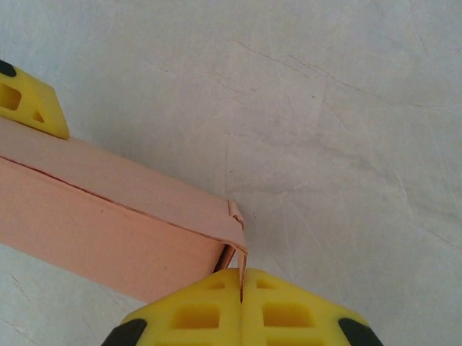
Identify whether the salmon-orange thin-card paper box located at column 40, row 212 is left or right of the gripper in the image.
I'd say left.

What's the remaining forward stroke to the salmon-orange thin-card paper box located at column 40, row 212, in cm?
1.4 cm.

